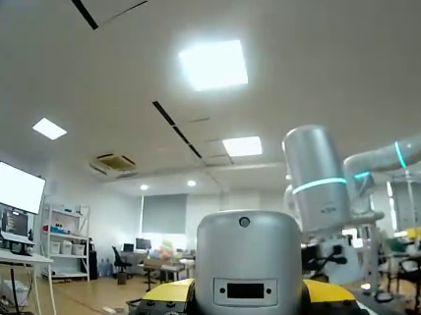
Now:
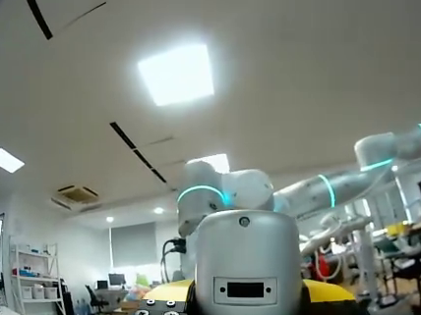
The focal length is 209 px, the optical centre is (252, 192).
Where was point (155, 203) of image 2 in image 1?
[189, 176]
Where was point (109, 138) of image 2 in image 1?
[150, 115]
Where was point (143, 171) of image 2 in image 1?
[180, 145]
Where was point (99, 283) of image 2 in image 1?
[126, 245]
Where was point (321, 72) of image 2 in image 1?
[349, 69]
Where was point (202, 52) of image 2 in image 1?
[236, 46]
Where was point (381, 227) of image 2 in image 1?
[401, 228]
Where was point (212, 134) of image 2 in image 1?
[246, 118]
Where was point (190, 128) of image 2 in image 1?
[225, 111]
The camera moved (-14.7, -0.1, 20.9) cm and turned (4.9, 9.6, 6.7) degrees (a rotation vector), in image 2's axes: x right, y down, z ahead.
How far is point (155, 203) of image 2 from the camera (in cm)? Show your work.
Match in image 1: (189, 176)
Lens distortion: too large to triangulate
Estimated depth ≈ 408.2 cm
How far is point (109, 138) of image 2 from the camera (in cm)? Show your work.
Match in image 1: (150, 115)
Lens distortion: too large to triangulate
Estimated depth ≈ 204.1 cm
